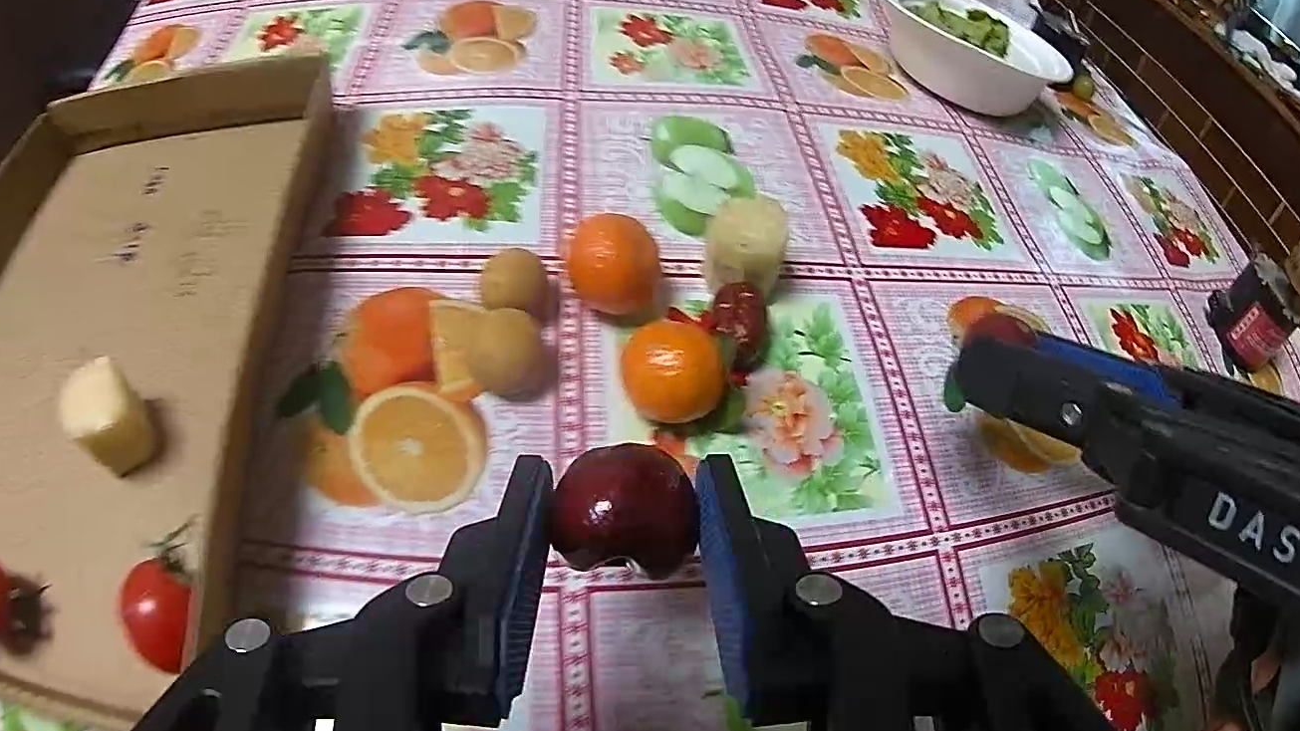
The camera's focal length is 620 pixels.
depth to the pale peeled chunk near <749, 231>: 22 centimeters
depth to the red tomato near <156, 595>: 12 centimeters
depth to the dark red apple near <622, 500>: 11 centimeters
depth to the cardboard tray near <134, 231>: 23 centimeters
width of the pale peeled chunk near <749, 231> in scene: 3 centimeters
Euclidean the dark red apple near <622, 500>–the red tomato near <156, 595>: 13 centimeters
